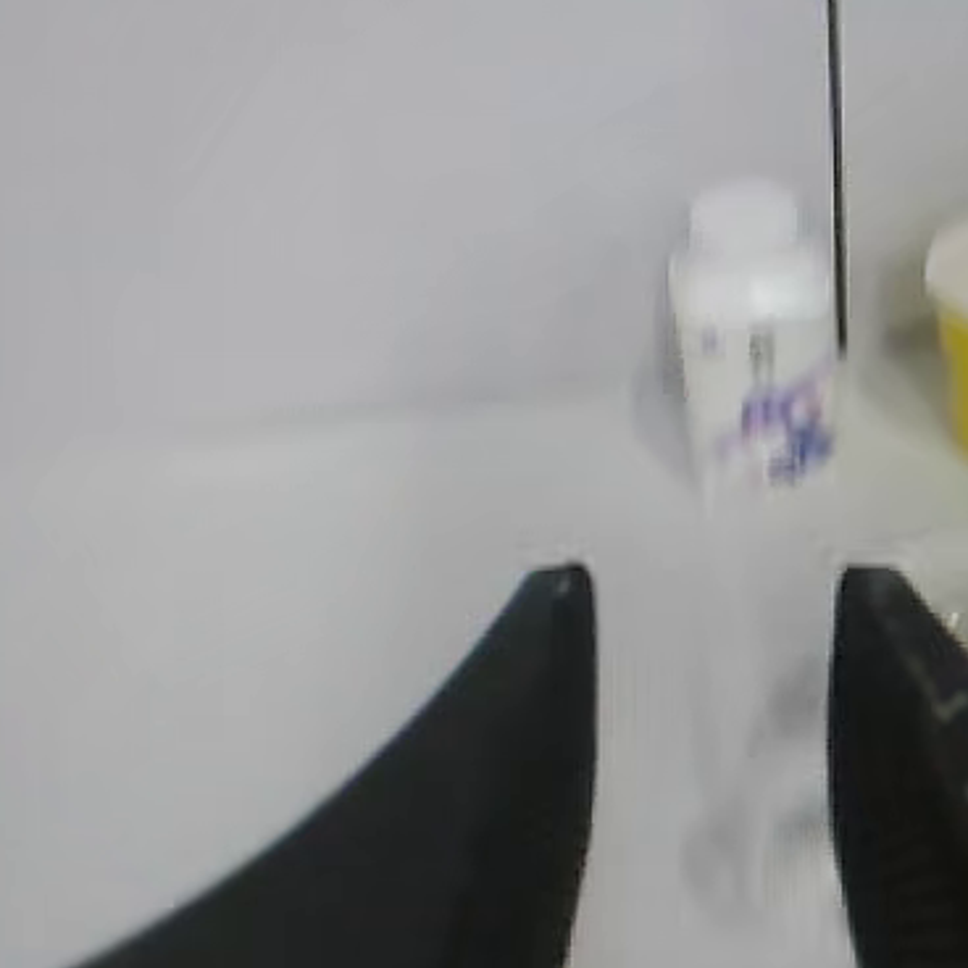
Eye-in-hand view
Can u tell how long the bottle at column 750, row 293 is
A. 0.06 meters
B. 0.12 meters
B. 0.12 meters
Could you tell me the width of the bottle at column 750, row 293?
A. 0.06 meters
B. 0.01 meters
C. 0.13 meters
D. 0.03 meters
A. 0.06 meters
